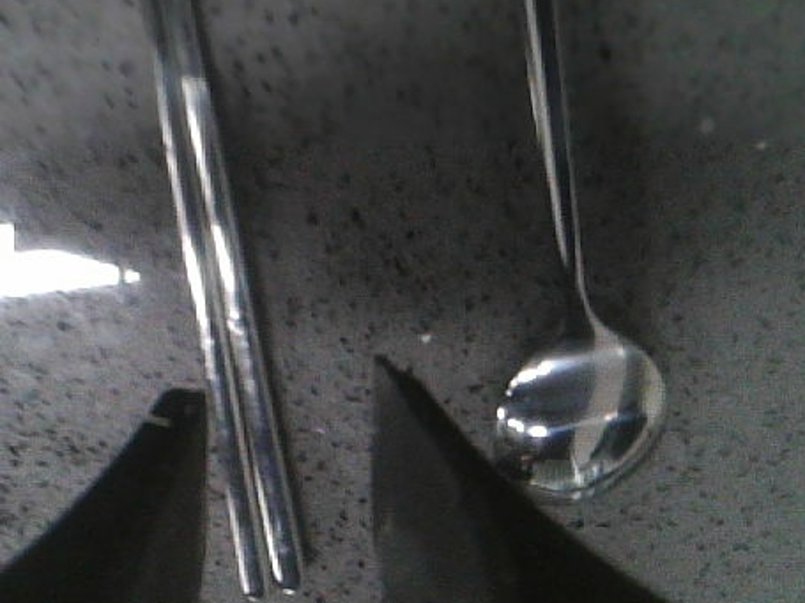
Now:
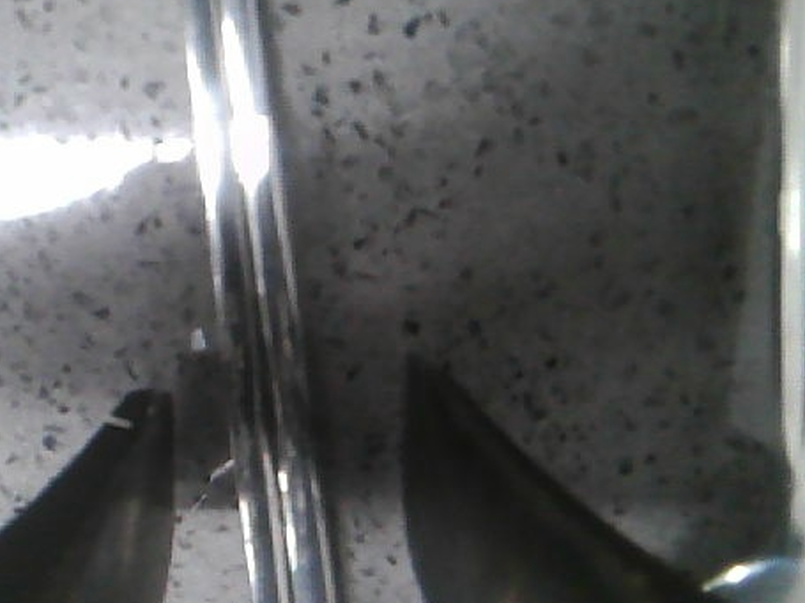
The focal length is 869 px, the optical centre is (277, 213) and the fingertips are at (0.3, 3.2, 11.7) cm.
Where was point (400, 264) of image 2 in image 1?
[301, 175]
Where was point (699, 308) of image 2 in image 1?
[502, 190]
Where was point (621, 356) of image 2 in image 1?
[455, 226]
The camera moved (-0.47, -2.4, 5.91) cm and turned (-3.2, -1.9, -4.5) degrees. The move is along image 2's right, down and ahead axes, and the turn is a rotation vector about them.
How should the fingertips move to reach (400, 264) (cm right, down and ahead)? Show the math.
Match in image 1: (301, 175)
Lens distortion: small
Corrected for the turn = (301, 175) rotated by (3.2, 1.9, 4.5) degrees = (335, 129)
Parallax in y = 129 - 264 = -135 px
Pixels from centre = 129 - 213 = -84 px
Depth = (focal length * move down - pixels from centre * move ahead) / parallax = (869 * (-2.4) - (-84) * 5.91) / (-135) = (-2085.6 - (-496.44)) / (-135) = -1589.16 / (-135) = 11.8 cm
Right of the camera = (x - centre x) * depth / focal length = (400 - 277) * 11.8 / 869 = 1.7 cm
Down from the camera = (y - centre y) * depth / focal length = (264 - 213) * 11.8 / 869 = 0.7 cm
Offset = (right, down, depth) - fingertips = (1.7, 0.7, 11.8) - (0.3, 3.2, 11.7) = (1.4, -2.5, 0.1) cm
If I closed now, would that point be between the fingertips? no
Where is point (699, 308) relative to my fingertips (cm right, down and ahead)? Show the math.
Match in image 1: (502, 190)
Lens distortion: small
Corrected for the turn = (502, 190) rotated by (3.2, 1.9, 4.5) degrees = (537, 160)
Parallax in x = 537 - 699 = -162 px
Pixels from centre = 537 - 277 = 260 px
Depth = (focal length * move right - pixels from centre * move ahead) / parallax = (869 * (-0.47) - 260 * 5.91) / (-162) = (-408.43 - 1536.6) / (-162) = -1945.03 / (-162) = 12.0 cm
Right of the camera = (x - centre x) * depth / focal length = (699 - 277) * 12.0 / 869 = 5.8 cm
Down from the camera = (y - centre y) * depth / focal length = (308 - 213) * 12.0 / 869 = 1.3 cm
Offset = (right, down, depth) - fingertips = (5.8, 1.3, 12.0) - (0.3, 3.2, 11.7) = (5.5, -1.9, 0.3) cm
If I closed now, would that point be between the fingertips? no
